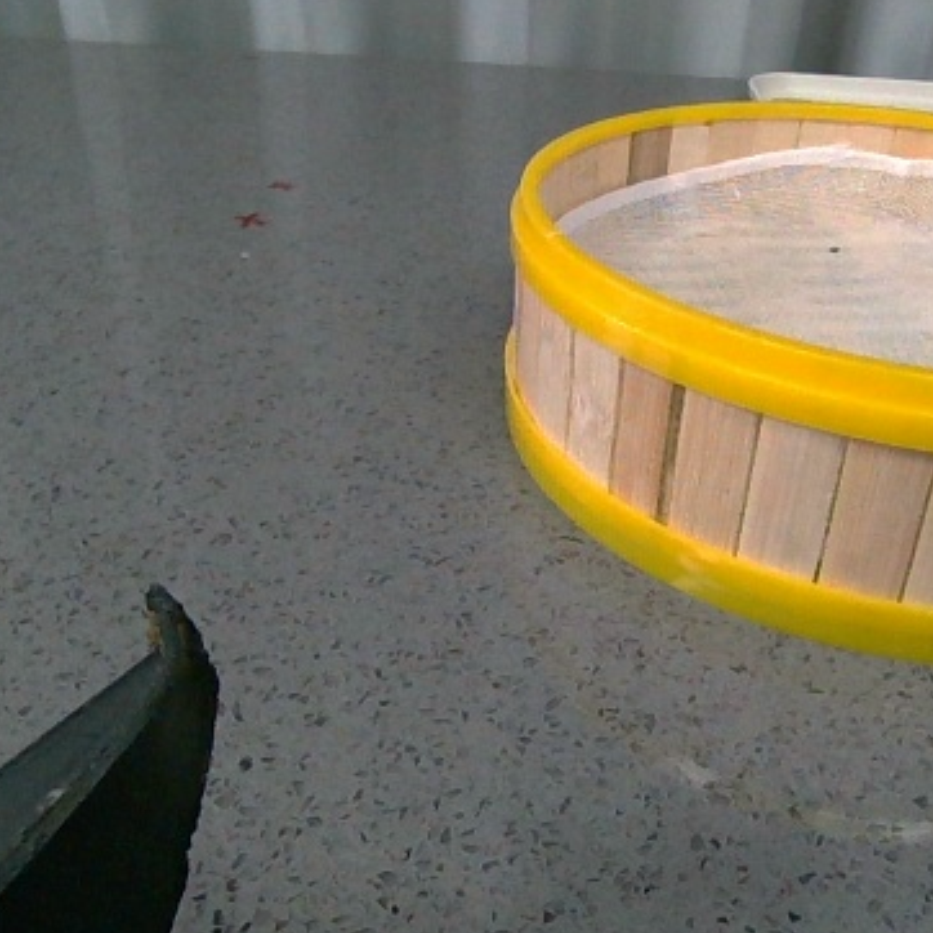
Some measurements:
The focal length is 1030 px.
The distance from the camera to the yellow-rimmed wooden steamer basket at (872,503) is 20 centimeters.
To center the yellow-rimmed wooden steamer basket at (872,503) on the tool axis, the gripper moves 6 centimeters to the right and 4 centimeters down.
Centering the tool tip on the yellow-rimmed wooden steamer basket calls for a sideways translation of 6 centimeters to the right.
